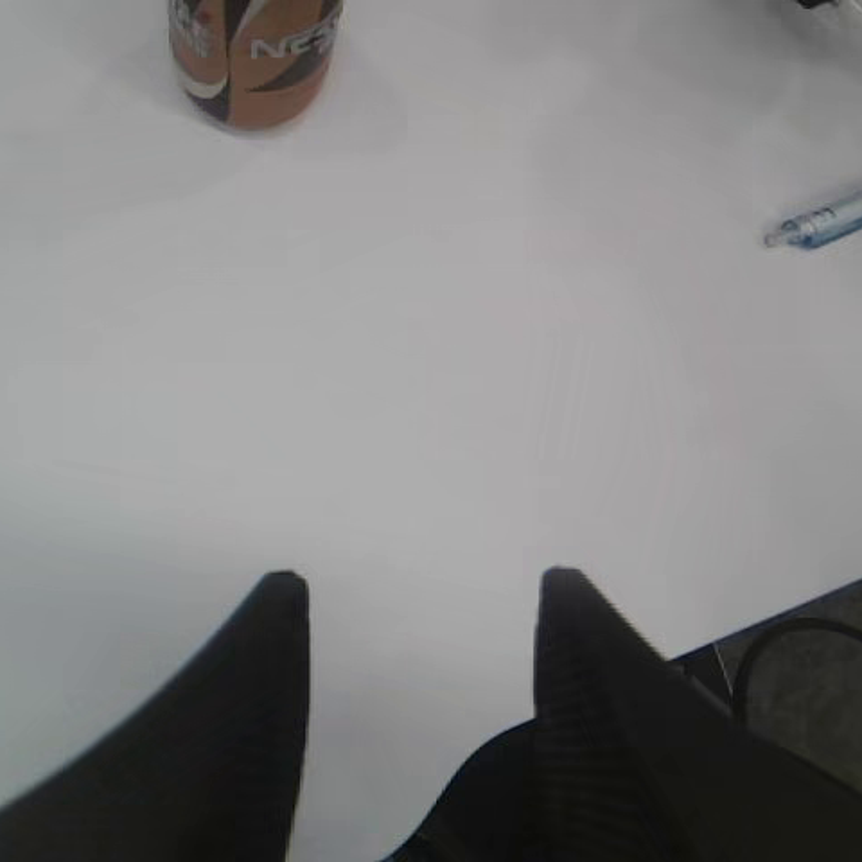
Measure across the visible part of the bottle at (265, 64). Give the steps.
Physical size ≈ 5.2 cm
Edge pixels: (176, 64), (327, 64)
Size in the image = 327 − 176 = 151 px
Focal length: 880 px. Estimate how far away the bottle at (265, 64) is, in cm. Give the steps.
Depth = focal length × physical size ÷ size in the image = 880 × 5.2 ÷ 151 = 30.3 cm
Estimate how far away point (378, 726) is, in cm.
31.6
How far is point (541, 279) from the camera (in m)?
0.36
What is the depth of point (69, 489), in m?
0.30
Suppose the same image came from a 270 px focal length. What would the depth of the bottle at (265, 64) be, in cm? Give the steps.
Depth = focal length × physical size ÷ size in the image = 270 × 5.2 ÷ 151 = 9.3 cm
